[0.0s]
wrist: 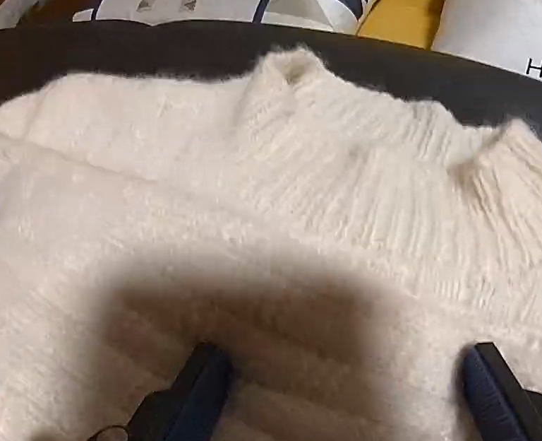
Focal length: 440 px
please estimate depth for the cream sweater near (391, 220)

14.0 centimeters.

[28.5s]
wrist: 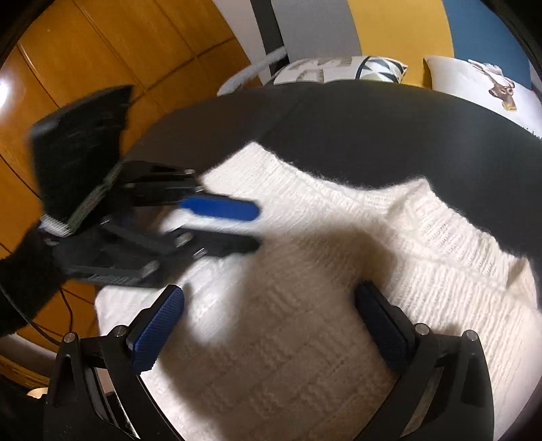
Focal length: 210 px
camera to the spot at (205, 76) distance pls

99.7 centimeters.

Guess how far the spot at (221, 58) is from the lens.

100.4 centimeters.

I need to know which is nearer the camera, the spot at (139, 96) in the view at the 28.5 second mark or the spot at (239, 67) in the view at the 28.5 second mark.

The spot at (139, 96) in the view at the 28.5 second mark.

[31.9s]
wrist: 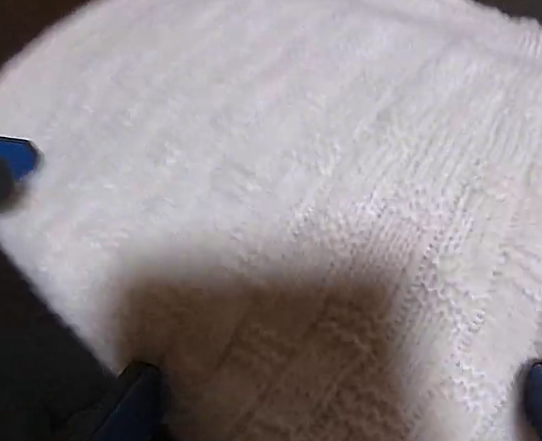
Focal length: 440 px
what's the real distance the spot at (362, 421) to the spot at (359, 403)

0.5 centimeters.

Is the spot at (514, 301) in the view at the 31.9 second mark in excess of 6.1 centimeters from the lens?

Yes.

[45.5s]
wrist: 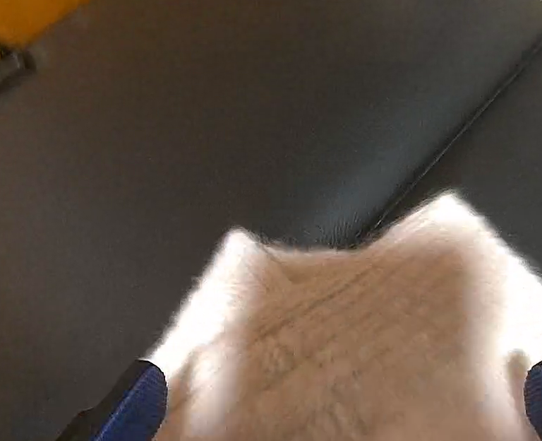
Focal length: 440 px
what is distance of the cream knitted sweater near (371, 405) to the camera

13.6 centimeters.

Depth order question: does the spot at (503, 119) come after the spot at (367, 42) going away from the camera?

No.

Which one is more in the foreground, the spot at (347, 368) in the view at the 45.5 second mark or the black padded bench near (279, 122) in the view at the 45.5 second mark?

The spot at (347, 368) in the view at the 45.5 second mark.

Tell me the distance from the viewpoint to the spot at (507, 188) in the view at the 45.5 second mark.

16.9 centimeters.

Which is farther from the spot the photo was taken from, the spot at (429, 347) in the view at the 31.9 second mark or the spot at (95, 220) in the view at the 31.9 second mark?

The spot at (95, 220) in the view at the 31.9 second mark.

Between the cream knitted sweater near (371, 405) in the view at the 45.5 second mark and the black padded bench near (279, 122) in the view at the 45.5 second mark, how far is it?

16.4 centimeters.

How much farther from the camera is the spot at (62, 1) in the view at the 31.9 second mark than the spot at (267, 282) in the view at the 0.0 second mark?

31.5 centimeters.

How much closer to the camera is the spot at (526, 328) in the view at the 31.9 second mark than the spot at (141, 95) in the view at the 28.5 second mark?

66.5 centimeters.

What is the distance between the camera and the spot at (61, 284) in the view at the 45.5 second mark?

23.6 centimeters.

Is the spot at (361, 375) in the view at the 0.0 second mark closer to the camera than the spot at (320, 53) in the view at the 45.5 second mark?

Yes.

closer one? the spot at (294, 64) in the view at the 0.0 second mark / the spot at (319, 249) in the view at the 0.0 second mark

The spot at (319, 249) in the view at the 0.0 second mark.

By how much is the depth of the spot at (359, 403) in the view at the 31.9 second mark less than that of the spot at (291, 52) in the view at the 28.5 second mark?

63.7 centimeters.

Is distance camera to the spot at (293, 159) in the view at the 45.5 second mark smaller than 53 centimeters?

Yes.

